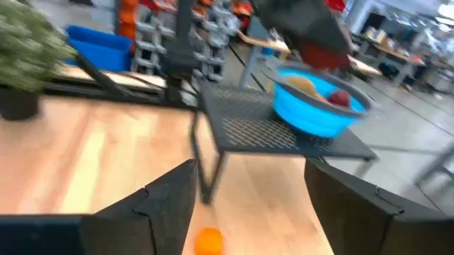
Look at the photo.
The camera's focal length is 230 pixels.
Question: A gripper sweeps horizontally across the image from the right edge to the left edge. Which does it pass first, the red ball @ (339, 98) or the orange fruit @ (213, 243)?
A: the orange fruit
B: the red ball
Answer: B

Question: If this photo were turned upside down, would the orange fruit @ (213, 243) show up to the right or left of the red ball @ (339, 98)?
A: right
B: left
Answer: A

